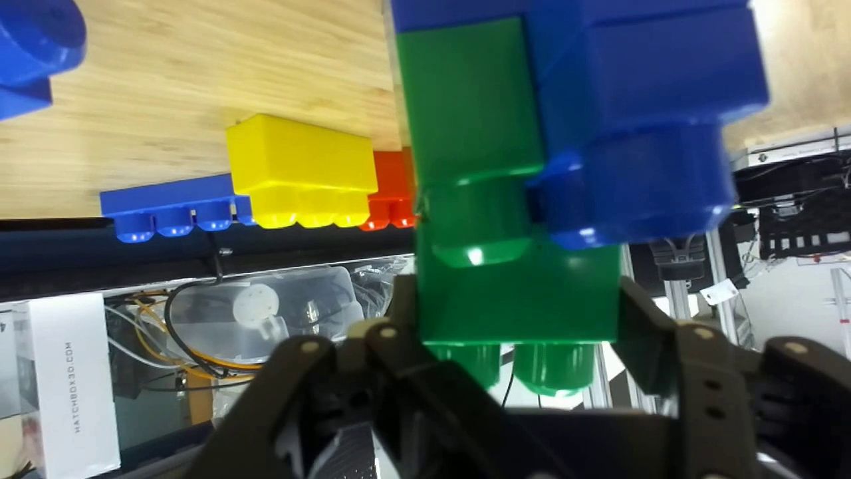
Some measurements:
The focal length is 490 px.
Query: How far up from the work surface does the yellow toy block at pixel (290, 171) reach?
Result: It's 0.055 metres tall.
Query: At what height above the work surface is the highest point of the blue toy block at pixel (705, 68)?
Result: Its top is 0.076 metres up.
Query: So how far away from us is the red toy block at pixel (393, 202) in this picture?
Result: Roughly 0.396 metres from the viewpoint.
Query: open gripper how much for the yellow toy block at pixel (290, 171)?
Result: Looks like 0.061 metres.
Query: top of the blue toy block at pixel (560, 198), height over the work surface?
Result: It reaches 0.097 metres.
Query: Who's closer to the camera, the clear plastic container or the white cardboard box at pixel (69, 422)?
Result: Closer: the white cardboard box
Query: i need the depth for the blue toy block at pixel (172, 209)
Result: The depth is 0.384 metres.
